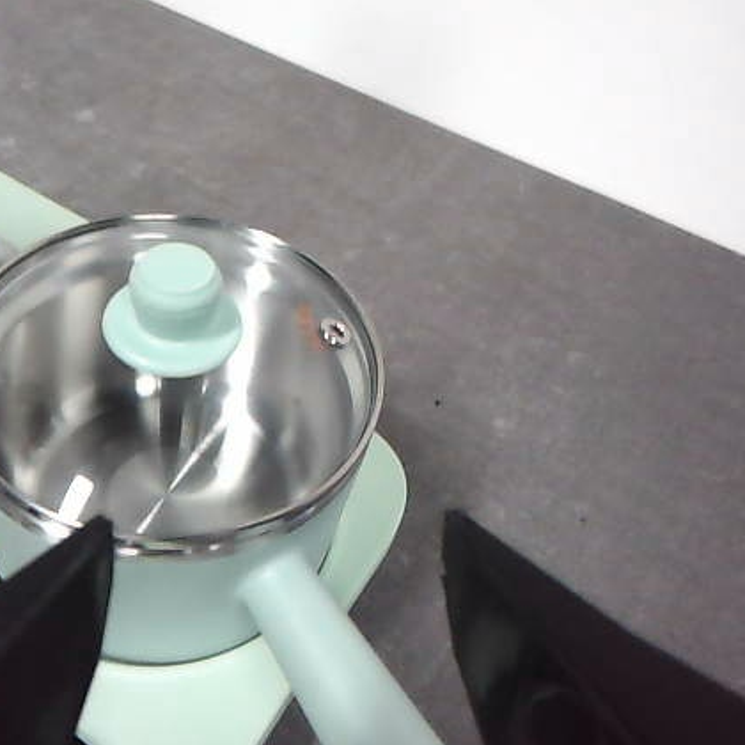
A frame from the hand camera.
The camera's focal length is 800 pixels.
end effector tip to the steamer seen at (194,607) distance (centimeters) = 16.7
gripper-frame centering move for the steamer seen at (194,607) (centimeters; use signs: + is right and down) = -2.9, 11.1
